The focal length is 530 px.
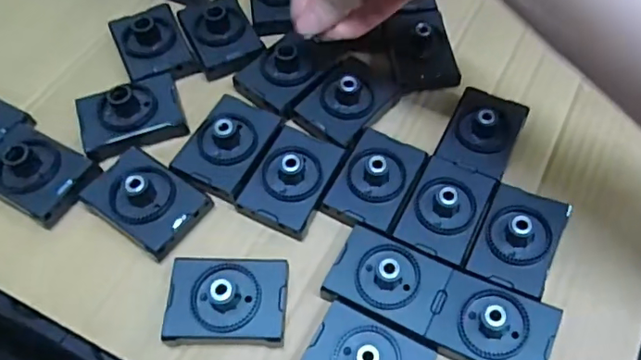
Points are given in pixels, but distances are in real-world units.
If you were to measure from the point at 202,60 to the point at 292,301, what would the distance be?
0.17 meters

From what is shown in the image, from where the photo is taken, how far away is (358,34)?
0.30 meters

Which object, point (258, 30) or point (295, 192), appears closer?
point (295, 192)

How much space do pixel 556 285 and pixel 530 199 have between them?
49 millimetres

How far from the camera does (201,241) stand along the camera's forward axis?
0.30 metres

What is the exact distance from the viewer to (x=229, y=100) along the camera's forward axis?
13.07 inches

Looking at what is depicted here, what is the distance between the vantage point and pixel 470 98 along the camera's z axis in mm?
329

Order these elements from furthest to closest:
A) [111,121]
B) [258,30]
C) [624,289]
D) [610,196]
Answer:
[258,30] → [111,121] → [610,196] → [624,289]

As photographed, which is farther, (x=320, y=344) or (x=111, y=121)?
(x=111, y=121)

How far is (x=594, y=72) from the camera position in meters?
0.21

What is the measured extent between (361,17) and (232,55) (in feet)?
0.30

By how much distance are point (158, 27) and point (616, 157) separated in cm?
29.9

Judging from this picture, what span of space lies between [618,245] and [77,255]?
0.29 m

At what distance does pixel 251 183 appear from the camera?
0.996 feet

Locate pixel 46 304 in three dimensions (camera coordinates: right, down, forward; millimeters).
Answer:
(-141, 65, 292)

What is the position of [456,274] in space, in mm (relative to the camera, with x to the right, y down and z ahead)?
(71, 49, 272)

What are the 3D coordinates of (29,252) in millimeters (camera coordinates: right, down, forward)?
(-157, 40, 307)

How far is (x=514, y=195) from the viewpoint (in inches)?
11.44

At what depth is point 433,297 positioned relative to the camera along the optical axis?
26.8cm

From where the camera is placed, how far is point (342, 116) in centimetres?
32.5

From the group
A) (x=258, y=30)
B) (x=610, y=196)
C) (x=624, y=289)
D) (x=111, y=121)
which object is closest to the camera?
(x=624, y=289)

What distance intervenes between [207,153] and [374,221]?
0.10 m
